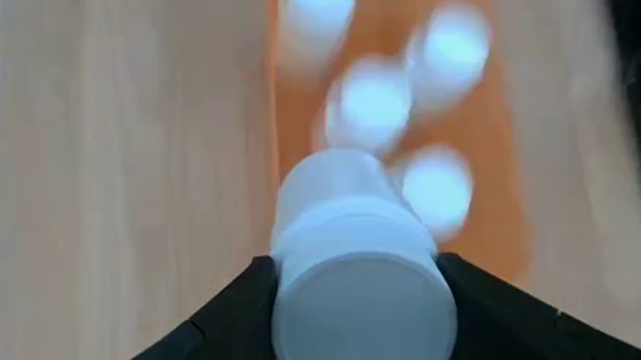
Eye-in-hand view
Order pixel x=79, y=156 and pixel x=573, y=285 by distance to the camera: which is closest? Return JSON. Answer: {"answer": "pixel x=79, y=156"}
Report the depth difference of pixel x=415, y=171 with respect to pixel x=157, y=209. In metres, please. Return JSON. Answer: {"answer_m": -0.037}
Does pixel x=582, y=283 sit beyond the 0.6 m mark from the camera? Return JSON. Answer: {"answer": false}
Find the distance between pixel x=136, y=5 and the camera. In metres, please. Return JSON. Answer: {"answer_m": 0.298}
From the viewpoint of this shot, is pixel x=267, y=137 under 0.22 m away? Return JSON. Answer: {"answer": false}
